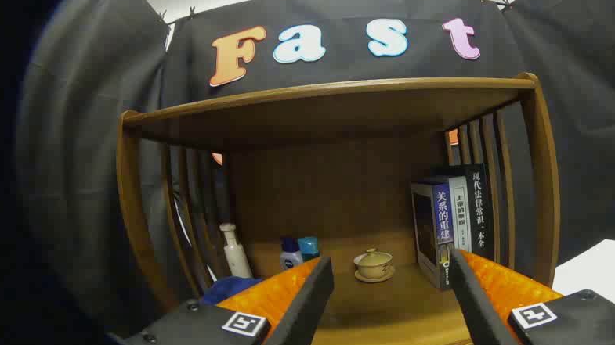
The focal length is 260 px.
Next, the distance between the blue cloth @ column 227, row 289 and the wooden countertop @ column 388, row 324. Answer in a sentence.

The distance of the blue cloth @ column 227, row 289 from the wooden countertop @ column 388, row 324 is about 30.3 cm.

Looking at this photo, is the white bottle @ column 236, row 251 farther from the camera than the surface at column 339, row 93? True or false?

True.

Is the wooden cabinet @ column 341, row 97 nearer to the point the photo was taken from than the surface at column 511, row 52? True or false?

True.

Calculate the distance from the saucer @ column 371, row 280 to the white bottle @ column 236, row 251. Answer in a sentence.

From the saucer @ column 371, row 280 to the white bottle @ column 236, row 251 it is 31.2 cm.

At what distance from the camera does the blue cloth @ column 227, row 289 appear? Answer in a sentence.

Relative to the camera, the blue cloth @ column 227, row 289 sits at a depth of 44.0 cm.

Judging by depth only, is the wooden countertop @ column 388, row 324 nearer to the viewer than the surface at column 555, row 16? True or false?

True.

